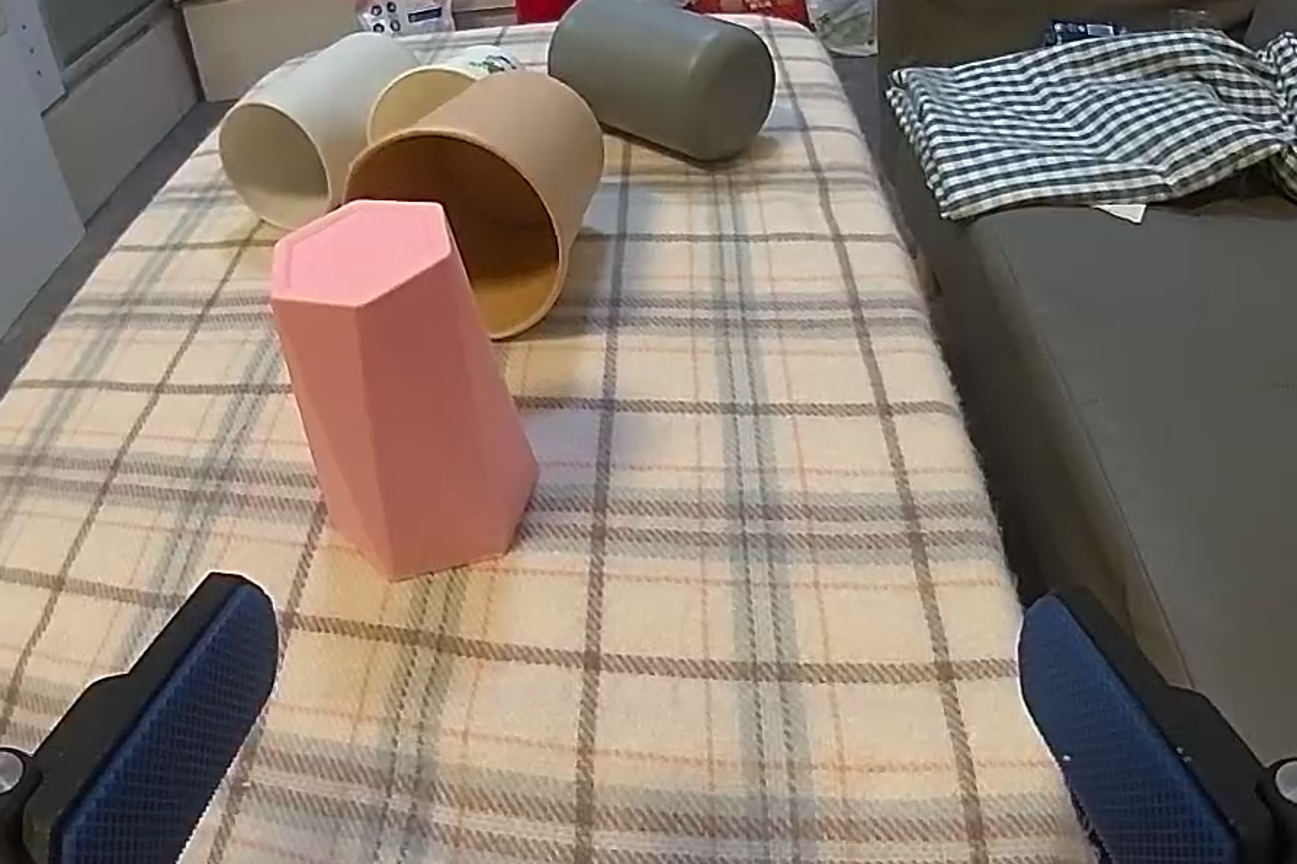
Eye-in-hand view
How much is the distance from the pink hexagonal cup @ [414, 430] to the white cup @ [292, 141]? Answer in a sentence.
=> My estimate is 9.8 in.
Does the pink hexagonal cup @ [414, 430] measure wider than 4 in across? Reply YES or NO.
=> NO
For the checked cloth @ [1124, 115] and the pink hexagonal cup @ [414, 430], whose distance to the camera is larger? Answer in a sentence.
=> The checked cloth sits farther back.
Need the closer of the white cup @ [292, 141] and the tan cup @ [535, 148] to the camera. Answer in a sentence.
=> The tan cup is closest.
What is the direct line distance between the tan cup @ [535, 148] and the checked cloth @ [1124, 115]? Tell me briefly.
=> Looks like 29.1 in.
